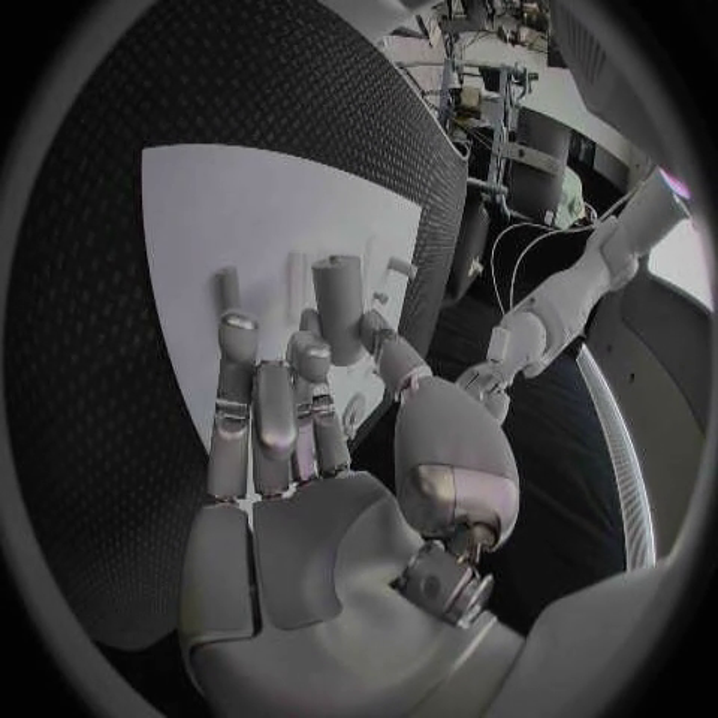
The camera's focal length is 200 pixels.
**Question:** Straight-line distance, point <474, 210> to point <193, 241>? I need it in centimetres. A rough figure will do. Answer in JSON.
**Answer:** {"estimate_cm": 162}

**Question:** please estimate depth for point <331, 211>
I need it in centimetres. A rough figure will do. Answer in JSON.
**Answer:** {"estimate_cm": 18}

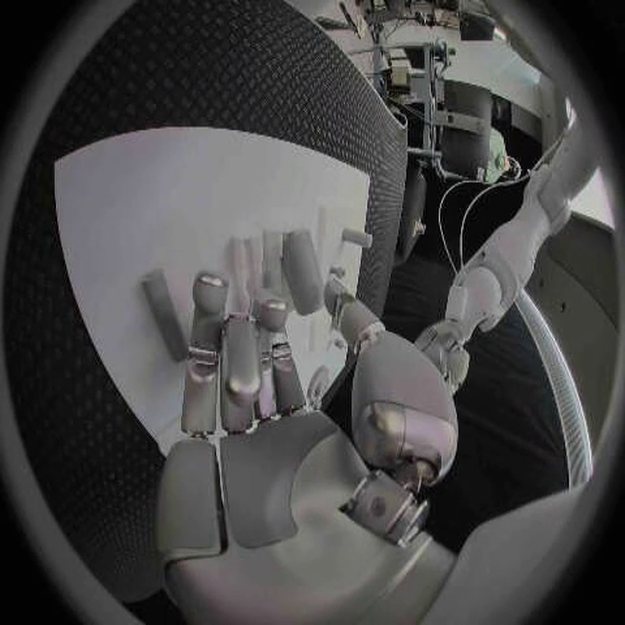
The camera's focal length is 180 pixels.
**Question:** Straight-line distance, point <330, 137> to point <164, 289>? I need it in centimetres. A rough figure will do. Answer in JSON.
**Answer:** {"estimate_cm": 22}

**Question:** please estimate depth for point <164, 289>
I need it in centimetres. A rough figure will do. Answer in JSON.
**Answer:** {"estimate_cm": 8}

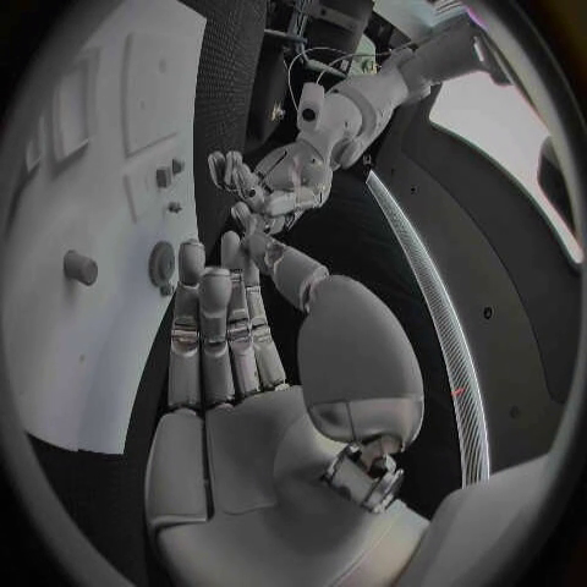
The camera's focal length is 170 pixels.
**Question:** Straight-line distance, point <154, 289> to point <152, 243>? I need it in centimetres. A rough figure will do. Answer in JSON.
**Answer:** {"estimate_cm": 6}

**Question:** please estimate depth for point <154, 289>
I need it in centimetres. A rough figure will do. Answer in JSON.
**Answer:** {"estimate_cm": 22}

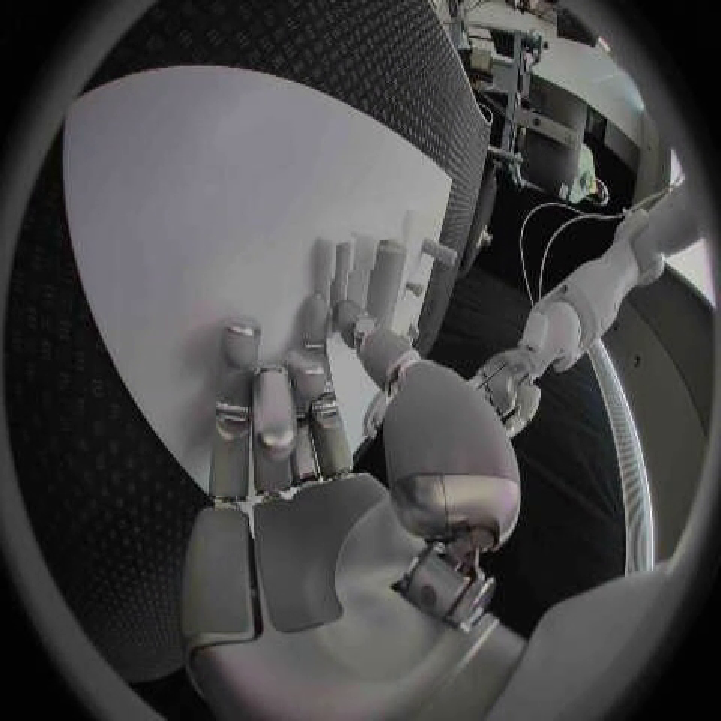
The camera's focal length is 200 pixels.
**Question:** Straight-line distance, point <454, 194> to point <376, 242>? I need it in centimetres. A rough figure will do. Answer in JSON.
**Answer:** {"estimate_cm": 27}

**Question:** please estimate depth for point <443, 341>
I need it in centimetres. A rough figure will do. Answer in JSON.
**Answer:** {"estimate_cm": 134}

